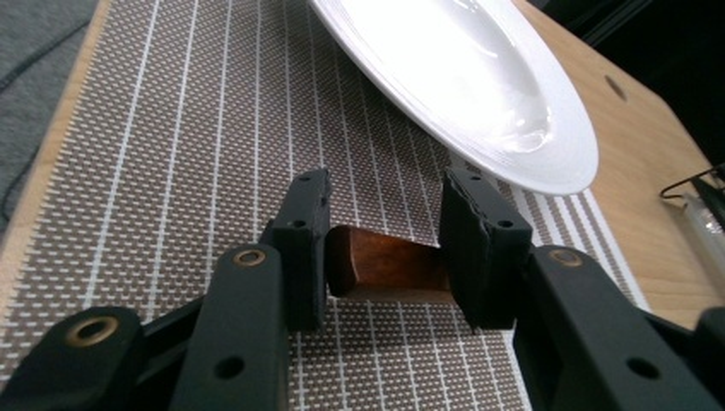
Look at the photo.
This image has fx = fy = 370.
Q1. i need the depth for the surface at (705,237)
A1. 14.1 inches

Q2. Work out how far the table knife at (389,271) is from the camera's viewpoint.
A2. 3.6 inches

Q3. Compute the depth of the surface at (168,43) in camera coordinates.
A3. 5.1 inches

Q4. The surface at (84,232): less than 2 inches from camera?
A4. No

